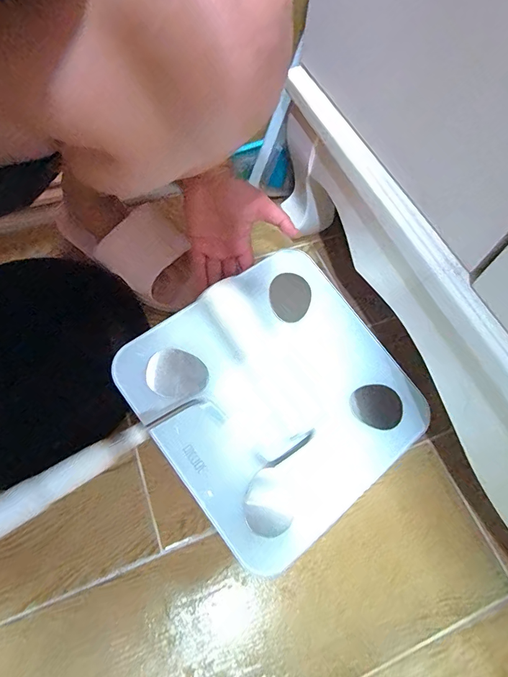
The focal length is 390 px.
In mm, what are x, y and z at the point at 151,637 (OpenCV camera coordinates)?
(-89, 259, 339)

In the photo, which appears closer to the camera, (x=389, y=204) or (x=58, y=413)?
(x=389, y=204)

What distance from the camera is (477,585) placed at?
36.8 centimetres

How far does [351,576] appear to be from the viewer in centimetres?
36.8

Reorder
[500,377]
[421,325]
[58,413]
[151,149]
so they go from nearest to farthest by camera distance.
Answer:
[151,149], [500,377], [421,325], [58,413]

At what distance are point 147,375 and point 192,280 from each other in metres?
0.157

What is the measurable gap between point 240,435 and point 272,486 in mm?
57

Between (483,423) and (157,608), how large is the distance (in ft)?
1.045

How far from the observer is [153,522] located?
0.381 metres

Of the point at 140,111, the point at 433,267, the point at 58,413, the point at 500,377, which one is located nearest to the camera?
the point at 140,111

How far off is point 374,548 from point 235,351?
9.24 inches

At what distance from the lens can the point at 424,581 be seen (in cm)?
36.9

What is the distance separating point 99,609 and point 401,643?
0.268m

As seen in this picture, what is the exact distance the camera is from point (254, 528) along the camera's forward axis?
1.180 feet

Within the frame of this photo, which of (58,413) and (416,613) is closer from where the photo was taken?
(416,613)

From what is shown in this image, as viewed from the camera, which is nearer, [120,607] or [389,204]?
[389,204]

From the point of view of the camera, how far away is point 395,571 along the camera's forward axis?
1.221 ft

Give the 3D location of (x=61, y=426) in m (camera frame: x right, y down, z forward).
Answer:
(-0.222, 0.101, 0.451)

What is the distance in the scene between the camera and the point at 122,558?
1.196 feet

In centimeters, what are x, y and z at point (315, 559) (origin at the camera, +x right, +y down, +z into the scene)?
(5.8, 21.0, 37.1)

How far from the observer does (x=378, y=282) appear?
37.7 cm

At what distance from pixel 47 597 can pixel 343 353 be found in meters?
0.361

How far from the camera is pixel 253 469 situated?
1.221ft
